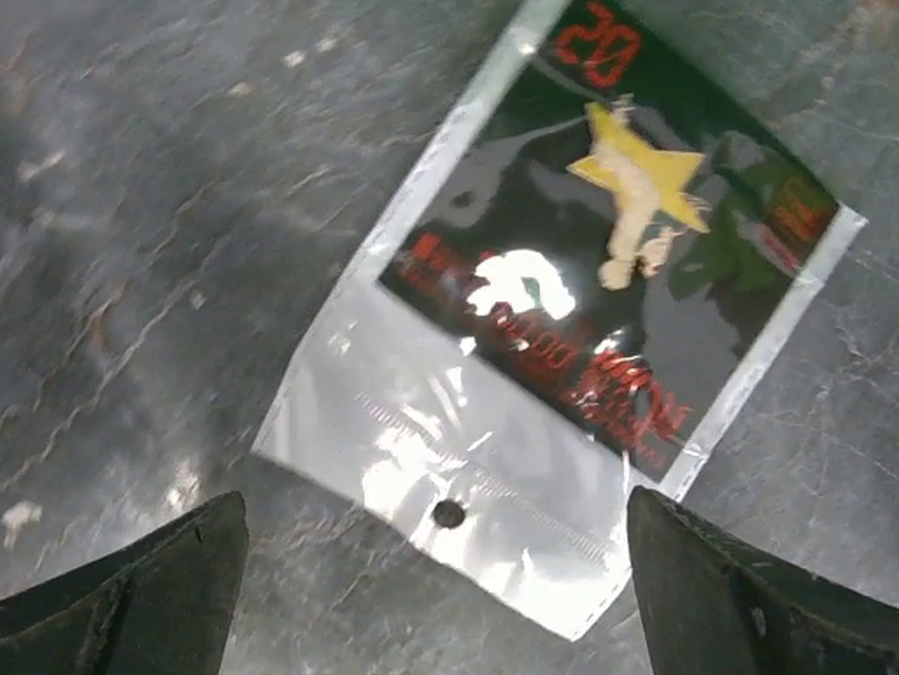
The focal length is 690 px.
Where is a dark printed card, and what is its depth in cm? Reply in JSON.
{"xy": [622, 227], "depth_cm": 15.5}
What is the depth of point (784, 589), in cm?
9.1
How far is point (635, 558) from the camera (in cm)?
14.5
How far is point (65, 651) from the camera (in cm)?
7.8
